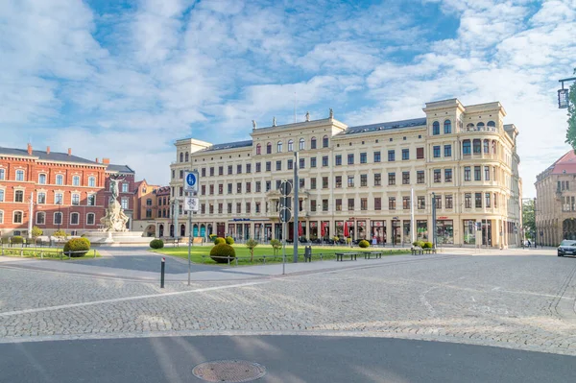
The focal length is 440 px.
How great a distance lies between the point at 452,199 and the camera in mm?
58406

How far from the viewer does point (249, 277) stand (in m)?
17.1

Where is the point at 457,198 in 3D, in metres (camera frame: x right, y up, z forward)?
(22.20, -0.88, 57.88)

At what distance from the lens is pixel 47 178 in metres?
74.9

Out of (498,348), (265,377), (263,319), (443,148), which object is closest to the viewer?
(265,377)

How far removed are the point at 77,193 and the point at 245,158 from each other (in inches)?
1177

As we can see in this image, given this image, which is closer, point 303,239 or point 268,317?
point 268,317

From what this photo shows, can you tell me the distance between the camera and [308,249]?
83.9ft

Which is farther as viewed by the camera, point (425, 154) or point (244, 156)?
point (244, 156)

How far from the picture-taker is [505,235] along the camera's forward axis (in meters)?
60.7

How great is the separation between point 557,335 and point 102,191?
266 feet

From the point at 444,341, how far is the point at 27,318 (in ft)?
26.2

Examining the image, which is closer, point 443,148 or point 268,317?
point 268,317

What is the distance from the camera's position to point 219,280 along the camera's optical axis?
634 inches

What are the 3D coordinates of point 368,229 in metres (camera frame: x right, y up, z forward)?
(11.71, -5.61, 64.50)

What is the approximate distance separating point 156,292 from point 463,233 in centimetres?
5213

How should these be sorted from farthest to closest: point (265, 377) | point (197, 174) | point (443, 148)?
point (443, 148) > point (197, 174) > point (265, 377)

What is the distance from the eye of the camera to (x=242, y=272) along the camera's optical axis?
18984 mm

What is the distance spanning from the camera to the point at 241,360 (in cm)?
616

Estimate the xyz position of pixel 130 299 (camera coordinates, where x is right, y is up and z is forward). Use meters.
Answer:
(-4.05, -2.78, 11.33)

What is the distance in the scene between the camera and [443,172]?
59.2 m

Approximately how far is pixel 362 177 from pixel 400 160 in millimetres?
6366

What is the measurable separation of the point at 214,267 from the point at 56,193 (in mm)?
64953
